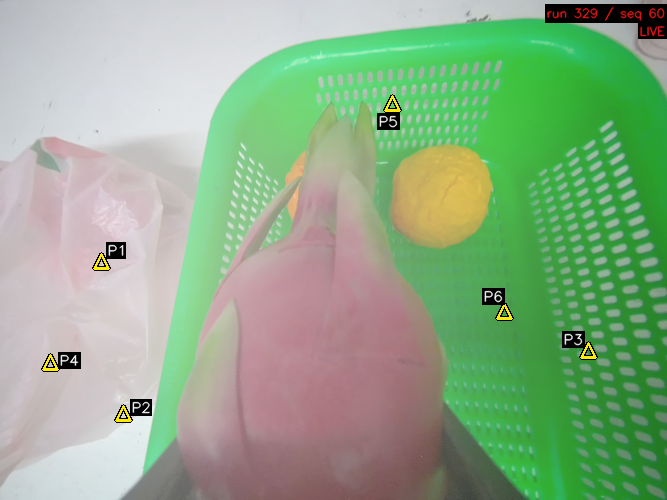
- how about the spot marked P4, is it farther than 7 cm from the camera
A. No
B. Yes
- B. Yes
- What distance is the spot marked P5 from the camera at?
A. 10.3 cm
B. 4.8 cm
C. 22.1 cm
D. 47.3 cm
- C. 22.1 cm
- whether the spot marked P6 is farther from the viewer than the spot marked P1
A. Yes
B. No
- A. Yes
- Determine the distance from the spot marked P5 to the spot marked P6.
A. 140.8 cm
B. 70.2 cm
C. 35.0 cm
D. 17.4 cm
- D. 17.4 cm
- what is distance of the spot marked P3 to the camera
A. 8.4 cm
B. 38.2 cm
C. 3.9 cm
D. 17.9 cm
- D. 17.9 cm
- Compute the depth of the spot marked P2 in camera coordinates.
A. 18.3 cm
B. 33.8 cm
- A. 18.3 cm
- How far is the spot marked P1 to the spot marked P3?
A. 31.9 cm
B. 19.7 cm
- A. 31.9 cm
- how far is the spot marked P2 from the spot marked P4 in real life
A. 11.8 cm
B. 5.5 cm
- B. 5.5 cm
